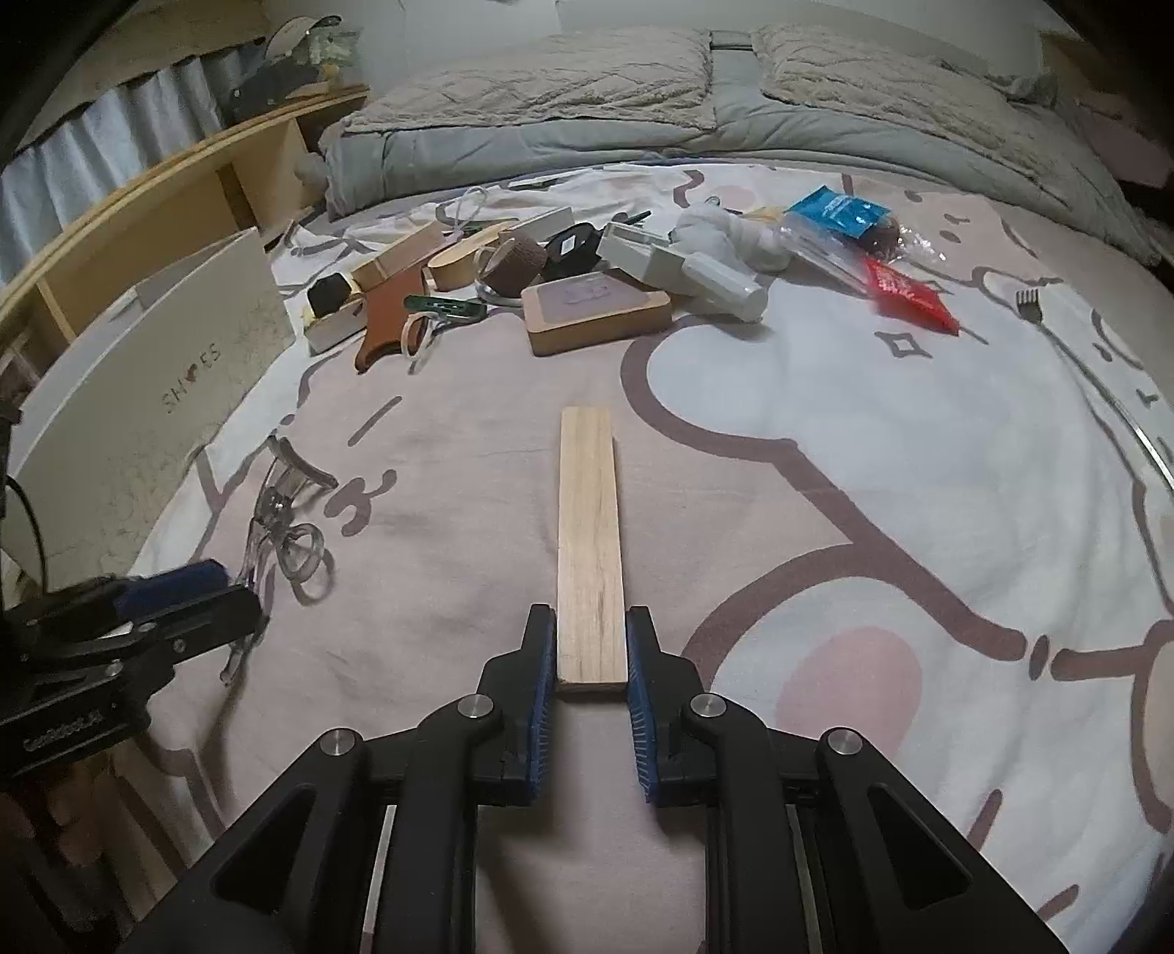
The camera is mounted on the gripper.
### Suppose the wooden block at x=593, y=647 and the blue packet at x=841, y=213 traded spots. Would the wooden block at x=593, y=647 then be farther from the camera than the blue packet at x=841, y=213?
yes

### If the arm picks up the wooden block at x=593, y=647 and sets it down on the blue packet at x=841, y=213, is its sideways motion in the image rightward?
yes

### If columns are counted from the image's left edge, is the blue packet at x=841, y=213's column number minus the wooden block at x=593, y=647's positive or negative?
positive

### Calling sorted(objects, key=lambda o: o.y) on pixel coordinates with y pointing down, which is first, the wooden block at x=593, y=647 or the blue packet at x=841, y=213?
the blue packet

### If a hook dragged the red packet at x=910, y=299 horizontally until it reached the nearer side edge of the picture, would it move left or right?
right

